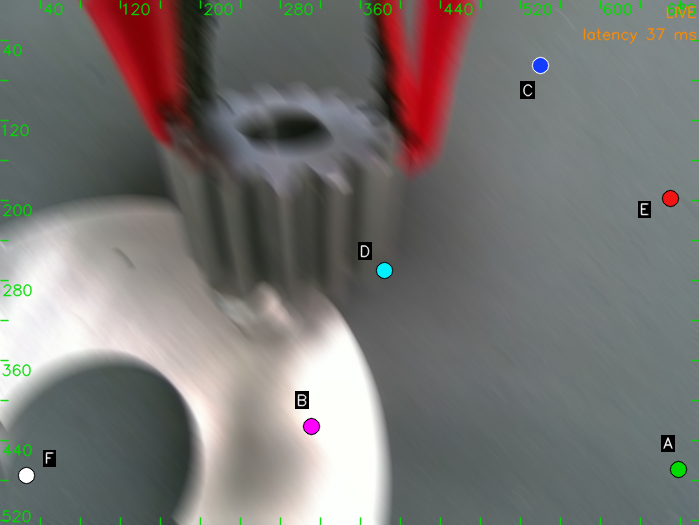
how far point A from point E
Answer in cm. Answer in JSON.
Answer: {"value_cm": 7.5}
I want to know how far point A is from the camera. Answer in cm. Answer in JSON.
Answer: {"value_cm": 10.0}
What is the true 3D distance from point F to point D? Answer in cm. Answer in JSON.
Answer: {"value_cm": 10.2}
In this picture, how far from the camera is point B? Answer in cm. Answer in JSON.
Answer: {"value_cm": 9.8}
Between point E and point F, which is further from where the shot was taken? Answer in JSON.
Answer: {"value": "point E"}
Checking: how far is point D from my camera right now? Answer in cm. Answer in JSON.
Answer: {"value_cm": 11.9}
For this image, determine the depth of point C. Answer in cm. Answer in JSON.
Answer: {"value_cm": 14.5}
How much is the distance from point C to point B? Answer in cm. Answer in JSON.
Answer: {"value_cm": 13.7}
